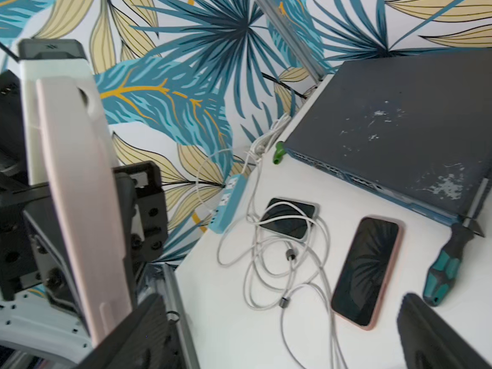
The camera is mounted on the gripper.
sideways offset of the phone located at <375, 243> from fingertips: 5.7 inches right.
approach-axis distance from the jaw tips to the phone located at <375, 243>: 10.7 inches.
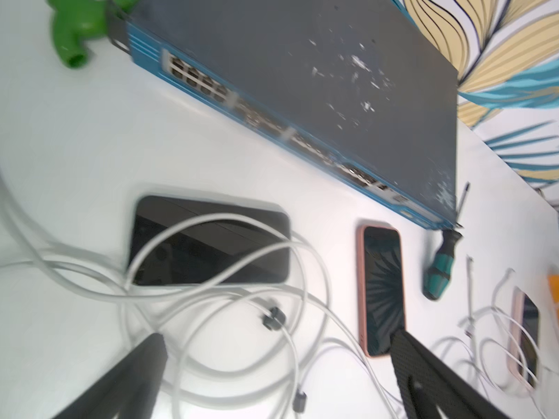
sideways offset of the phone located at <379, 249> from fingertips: 5.3 inches right.
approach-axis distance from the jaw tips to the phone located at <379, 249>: 7.5 inches.
